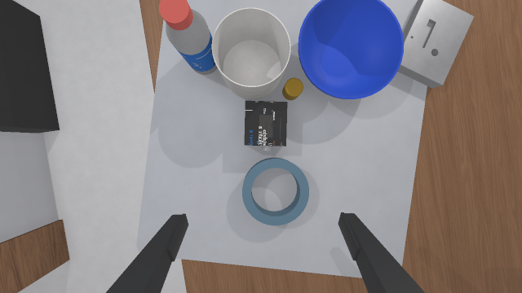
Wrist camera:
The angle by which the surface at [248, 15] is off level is 90°.
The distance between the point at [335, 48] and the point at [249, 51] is 142 mm.
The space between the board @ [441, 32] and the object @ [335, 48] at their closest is 19 mm.
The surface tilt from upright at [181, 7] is 90°.
